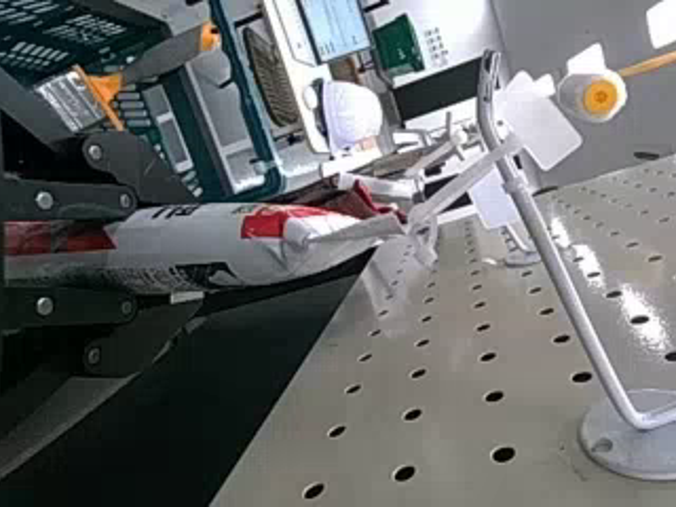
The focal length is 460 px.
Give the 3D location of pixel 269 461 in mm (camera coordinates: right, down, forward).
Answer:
(-25, 76, 171)

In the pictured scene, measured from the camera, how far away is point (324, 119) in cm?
155.8

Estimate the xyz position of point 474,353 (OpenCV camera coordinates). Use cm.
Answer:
(5.8, 4.2, 18.9)

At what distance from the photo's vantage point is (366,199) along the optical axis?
10.28 inches

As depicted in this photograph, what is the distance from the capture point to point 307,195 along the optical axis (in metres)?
0.279

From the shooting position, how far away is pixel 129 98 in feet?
1.569

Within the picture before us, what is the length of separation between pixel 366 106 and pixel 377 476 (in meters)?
1.703

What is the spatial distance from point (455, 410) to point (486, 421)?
0.014 meters

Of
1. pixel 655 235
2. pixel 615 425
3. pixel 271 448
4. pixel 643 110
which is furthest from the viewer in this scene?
pixel 643 110

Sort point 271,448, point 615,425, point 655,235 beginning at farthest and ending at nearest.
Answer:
1. point 655,235
2. point 271,448
3. point 615,425

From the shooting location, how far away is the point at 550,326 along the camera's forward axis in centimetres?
18.5

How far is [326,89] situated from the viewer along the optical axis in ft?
5.158

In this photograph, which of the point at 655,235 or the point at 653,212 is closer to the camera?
the point at 655,235

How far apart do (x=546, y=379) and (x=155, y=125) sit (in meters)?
0.469

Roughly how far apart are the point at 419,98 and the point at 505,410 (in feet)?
24.497

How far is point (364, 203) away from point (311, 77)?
1521 millimetres

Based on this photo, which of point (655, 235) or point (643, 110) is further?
point (643, 110)

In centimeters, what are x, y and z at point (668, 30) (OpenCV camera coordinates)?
(221.0, -149.9, 282.1)

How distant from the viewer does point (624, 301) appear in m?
0.182

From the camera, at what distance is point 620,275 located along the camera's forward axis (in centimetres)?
20.5

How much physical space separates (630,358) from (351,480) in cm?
10.0

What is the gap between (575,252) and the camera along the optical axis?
259 millimetres

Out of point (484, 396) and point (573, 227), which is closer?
point (484, 396)
